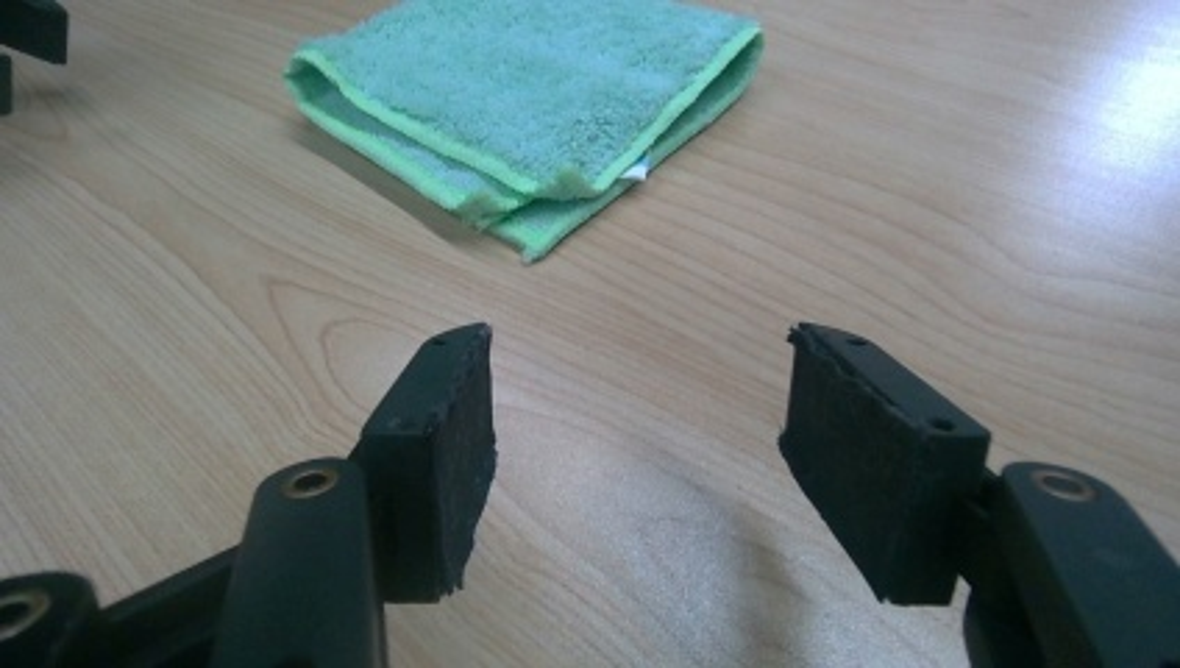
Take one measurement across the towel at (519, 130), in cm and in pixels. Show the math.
Actual span: about 13.1 cm
Edge pixels: (324, 130), (702, 130)
Span in pixels = 702 - 324 = 378 px
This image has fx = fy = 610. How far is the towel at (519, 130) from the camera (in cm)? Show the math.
Distance = focal length * actual span / span in pixels = 610 * 13.1 / 378 = 21.1 cm
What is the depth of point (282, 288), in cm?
17.5
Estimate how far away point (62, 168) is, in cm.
22.3
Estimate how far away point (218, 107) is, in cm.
24.5
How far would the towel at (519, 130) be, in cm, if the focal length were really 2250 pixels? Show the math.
Distance = focal length * actual span / span in pixels = 2250 * 13.1 / 378 = 78.0 cm
